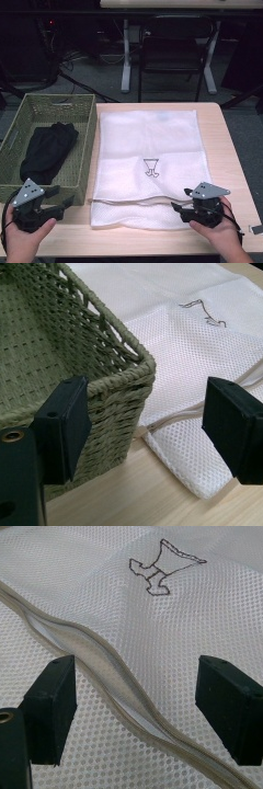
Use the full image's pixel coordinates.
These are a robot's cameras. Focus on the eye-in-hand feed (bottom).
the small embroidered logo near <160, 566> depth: 221 millimetres
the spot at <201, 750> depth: 139 millimetres
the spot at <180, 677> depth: 173 millimetres
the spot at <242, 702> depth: 75 millimetres
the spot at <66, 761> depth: 135 millimetres
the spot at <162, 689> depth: 165 millimetres
